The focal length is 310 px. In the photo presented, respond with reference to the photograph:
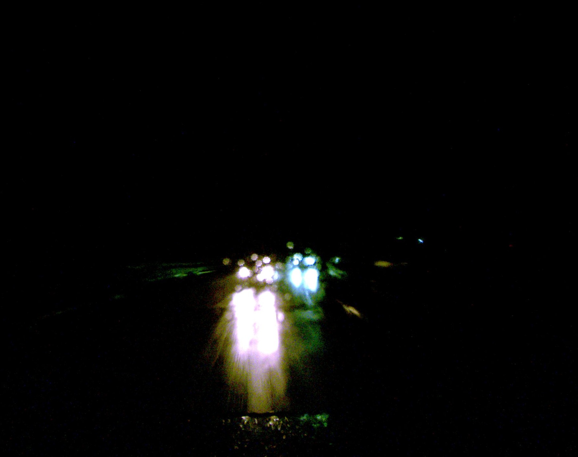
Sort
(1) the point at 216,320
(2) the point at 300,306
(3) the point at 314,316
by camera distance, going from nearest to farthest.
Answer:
(1) the point at 216,320 < (3) the point at 314,316 < (2) the point at 300,306

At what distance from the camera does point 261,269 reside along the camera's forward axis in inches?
650

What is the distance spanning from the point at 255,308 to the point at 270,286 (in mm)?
6486

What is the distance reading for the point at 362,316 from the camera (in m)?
8.16

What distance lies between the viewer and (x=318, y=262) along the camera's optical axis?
35.4 m

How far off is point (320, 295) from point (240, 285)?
4.73 m

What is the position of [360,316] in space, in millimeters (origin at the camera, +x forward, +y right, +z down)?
(8158, 1795, 2228)

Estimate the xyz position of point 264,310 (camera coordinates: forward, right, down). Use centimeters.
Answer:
(941, -72, 249)

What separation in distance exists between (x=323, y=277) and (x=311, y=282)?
2.37 meters

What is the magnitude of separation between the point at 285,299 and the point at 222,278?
35.2 feet

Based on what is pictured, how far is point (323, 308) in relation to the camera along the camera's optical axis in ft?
32.0

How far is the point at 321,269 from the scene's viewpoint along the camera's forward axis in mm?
26163

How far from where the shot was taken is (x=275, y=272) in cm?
1671

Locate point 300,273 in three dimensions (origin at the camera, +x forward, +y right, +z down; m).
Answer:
(23.26, 0.89, 3.28)

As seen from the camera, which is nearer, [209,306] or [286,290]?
[209,306]

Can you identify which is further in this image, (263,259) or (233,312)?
(263,259)

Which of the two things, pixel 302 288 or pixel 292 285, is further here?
pixel 292 285

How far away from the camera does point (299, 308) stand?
9753 mm

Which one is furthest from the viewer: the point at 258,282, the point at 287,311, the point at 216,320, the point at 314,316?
the point at 258,282

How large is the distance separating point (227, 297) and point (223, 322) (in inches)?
185

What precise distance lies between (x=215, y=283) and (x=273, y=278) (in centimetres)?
390

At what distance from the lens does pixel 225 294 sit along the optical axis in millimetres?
12847

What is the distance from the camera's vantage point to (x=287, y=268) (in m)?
27.2
